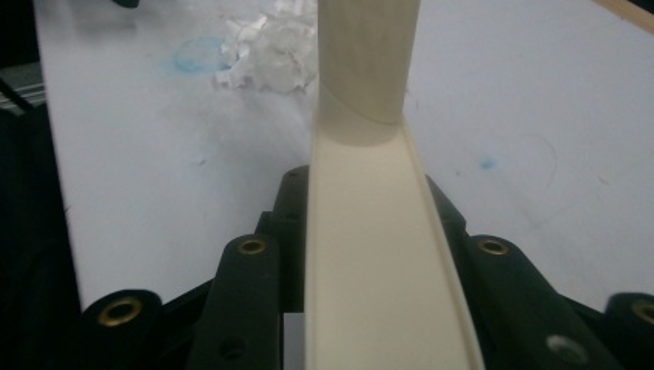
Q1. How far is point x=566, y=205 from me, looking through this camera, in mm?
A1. 197 mm

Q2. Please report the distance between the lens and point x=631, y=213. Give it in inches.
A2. 7.8 in

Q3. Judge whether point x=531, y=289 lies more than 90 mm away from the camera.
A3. No

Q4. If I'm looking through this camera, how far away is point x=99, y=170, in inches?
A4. 7.3 in

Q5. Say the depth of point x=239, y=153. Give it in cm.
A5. 19.9 cm

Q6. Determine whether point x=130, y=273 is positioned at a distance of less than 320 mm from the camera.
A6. Yes

